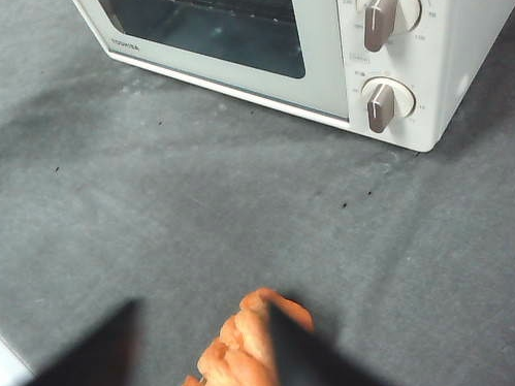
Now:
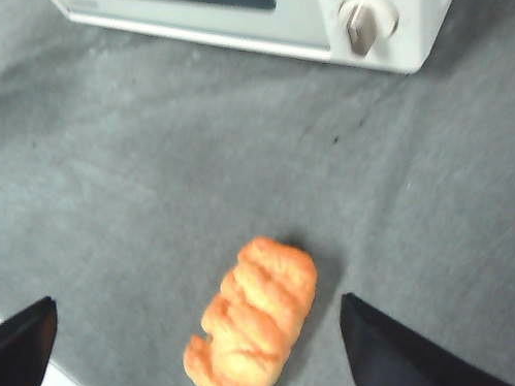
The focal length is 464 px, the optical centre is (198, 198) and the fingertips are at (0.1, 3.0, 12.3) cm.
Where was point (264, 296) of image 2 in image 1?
[261, 345]
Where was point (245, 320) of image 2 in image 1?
[240, 367]
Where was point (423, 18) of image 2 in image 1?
[439, 104]
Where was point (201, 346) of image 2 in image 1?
out of view
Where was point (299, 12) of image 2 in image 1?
[325, 84]
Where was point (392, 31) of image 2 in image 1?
[409, 112]
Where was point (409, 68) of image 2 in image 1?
[421, 148]
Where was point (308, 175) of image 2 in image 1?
[314, 235]
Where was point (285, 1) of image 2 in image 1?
[313, 72]
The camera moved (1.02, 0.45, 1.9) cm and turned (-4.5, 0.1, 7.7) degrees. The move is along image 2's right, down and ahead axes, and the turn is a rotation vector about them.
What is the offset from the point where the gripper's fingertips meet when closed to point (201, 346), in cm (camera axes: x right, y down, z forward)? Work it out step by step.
Same point in image 1: out of view, so can't triangulate
Estimated depth: about 29.3 cm
Right of the camera = (x - centre x) * depth / focal length = (201 - 198) * 29.3 / 464 = 0.2 cm
Down from the camera = (y - centre y) * depth / focal length = (346 - 198) * 29.3 / 464 = 9.3 cm
Offset = (right, down, depth) - fingertips = (0.2, 9.3, 29.3) - (0.1, 3.0, 12.3) = (0.1, 6.3, 17.0) cm
Between the fingers? no
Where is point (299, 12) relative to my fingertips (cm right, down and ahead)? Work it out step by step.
Same point in image 1: (325, 84)
Lens distortion: small
Corrected for the turn = (325, 84) rotated by (4.5, -0.1, -7.7) degrees = (308, 28)
Shift in y = 28 - 12 = 16 px
Pixels from centre = 28 - 198 = -170 px
Depth = (focal length * move down - pixels from centre * move ahead) / shift = (464 * 0.45 - (-170) * 1.9) / 16 = (208.8 - (-323)) / 16 = 531.8 / 16 = 33.2 cm
Right of the camera = (x - centre x) * depth / focal length = (299 - 198) * 33.2 / 464 = 7.2 cm
Down from the camera = (y - centre y) * depth / focal length = (12 - 198) * 33.2 / 464 = -13.3 cm
Offset = (right, down, depth) - fingertips = (7.2, -13.3, 33.2) - (0.1, 3.0, 12.3) = (7.1, -16.3, 20.9) cm
Between the fingers? no
